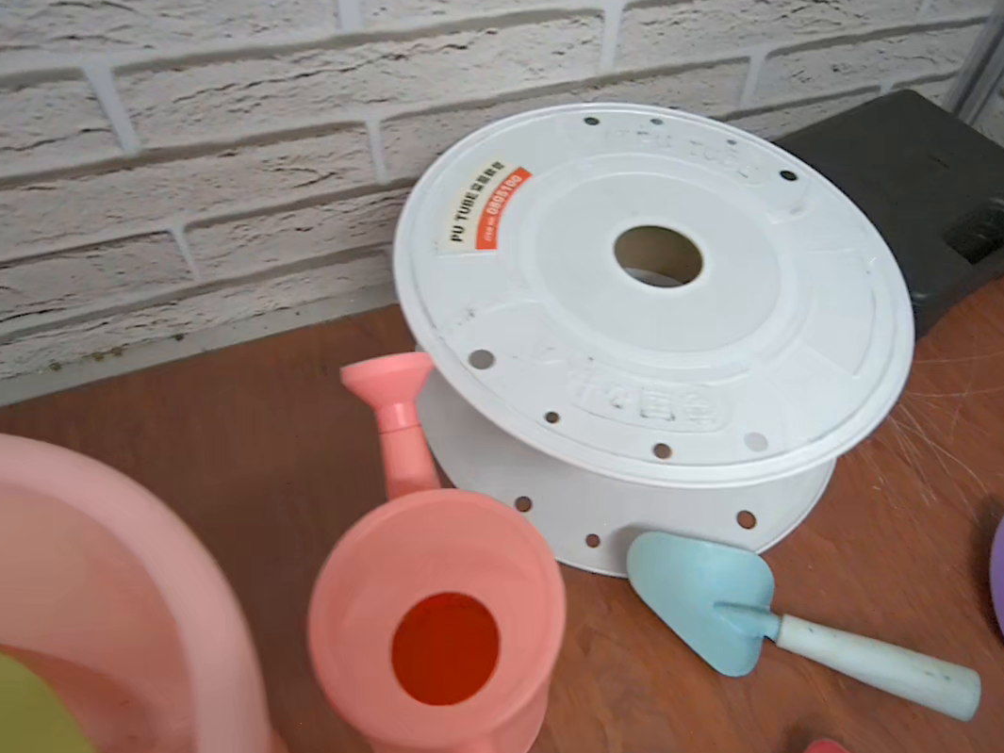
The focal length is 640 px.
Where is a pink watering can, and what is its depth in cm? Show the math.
Position in the image: (436, 618)
Edge pixels: (313, 593), (562, 628)
Size in pixels = sqrt((562 - 313)**2 + (628 - 593)**2) = 251 px
Real size ~ 9.3 cm
Depth = focal length * real size / size in pixels = 640 * 9.3 / 251 = 23.7 cm
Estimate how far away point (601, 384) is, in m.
0.324
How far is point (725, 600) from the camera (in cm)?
37.0
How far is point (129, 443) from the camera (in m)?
0.391
